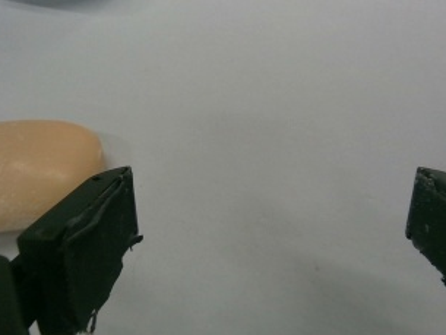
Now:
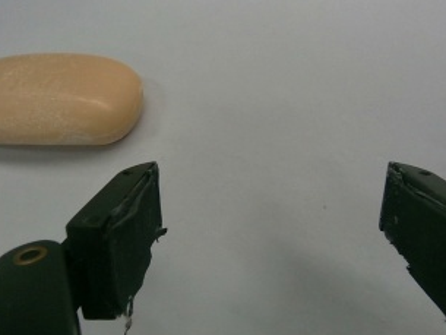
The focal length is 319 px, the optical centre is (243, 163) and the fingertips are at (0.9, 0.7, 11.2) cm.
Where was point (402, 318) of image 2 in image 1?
out of view
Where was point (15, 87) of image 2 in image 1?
out of view
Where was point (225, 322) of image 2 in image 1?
out of view
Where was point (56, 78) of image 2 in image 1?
out of view
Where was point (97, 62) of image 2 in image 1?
[47, 128]
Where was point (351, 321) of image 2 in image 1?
out of view
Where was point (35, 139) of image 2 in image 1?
out of view
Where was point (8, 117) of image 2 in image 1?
out of view
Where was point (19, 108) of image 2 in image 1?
out of view
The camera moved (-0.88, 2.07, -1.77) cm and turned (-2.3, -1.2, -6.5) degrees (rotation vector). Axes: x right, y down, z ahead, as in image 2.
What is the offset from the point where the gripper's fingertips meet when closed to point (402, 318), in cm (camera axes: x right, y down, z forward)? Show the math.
Match in image 1: out of view, so can't triangulate
Estimated depth ≈ 12.8 cm
Right of the camera = (x - centre x) * depth / focal length = (402 - 243) * 12.8 / 319 = 6.4 cm
Down from the camera = (y - centre y) * depth / focal length = (318 - 163) * 12.8 / 319 = 6.2 cm
Offset = (right, down, depth) - fingertips = (6.4, 6.2, 12.8) - (0.9, 0.7, 11.2) = (5.5, 5.5, 1.6) cm
Between the fingers? no
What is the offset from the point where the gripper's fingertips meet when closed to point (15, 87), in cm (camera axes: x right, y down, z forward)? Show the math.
Match in image 1: out of view, so can't triangulate
Estimated depth ≈ 15.1 cm
Right of the camera = (x - centre x) * depth / focal length = (15 - 243) * 15.1 / 319 = -10.8 cm
Down from the camera = (y - centre y) * depth / focal length = (87 - 163) * 15.1 / 319 = -3.6 cm
Offset = (right, down, depth) - fingertips = (-10.8, -3.6, 15.1) - (0.9, 0.7, 11.2) = (-11.7, -4.3, 3.9) cm
Between the fingers? no
